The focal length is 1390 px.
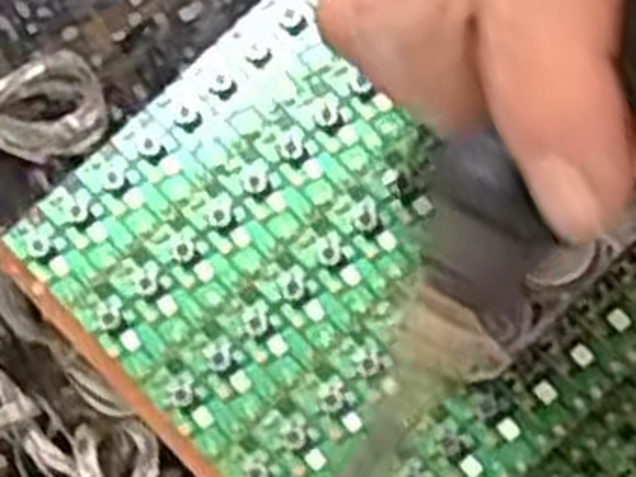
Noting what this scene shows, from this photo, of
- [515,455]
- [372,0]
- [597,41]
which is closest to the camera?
[597,41]

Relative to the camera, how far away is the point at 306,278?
27.5 centimetres

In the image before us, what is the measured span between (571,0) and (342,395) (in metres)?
0.113

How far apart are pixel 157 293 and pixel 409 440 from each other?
5.8 centimetres

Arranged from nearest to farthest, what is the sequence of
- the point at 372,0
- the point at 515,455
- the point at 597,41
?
1. the point at 597,41
2. the point at 372,0
3. the point at 515,455

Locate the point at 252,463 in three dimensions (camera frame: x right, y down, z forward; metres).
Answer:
(-0.012, 0.043, 0.265)

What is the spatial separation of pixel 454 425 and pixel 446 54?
0.086m

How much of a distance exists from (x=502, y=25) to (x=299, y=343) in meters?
0.110

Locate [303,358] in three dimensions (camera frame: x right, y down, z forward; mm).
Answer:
(-3, 23, 270)

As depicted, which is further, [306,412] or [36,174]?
[36,174]

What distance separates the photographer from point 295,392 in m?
0.268

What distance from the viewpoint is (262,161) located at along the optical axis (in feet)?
0.928

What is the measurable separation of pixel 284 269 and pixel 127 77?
0.066 m

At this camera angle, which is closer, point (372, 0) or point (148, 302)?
point (372, 0)

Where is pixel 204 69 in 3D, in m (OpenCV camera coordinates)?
(-0.024, -0.035, 0.290)

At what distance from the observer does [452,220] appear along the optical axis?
0.194 m

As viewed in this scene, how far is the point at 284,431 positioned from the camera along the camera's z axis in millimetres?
266

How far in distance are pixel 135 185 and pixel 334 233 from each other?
0.042m

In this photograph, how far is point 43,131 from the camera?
0.307m

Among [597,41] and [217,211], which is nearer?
[597,41]

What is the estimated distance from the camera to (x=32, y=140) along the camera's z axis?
30.7 centimetres

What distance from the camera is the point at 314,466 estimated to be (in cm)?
26.3

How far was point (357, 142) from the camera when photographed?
282 millimetres
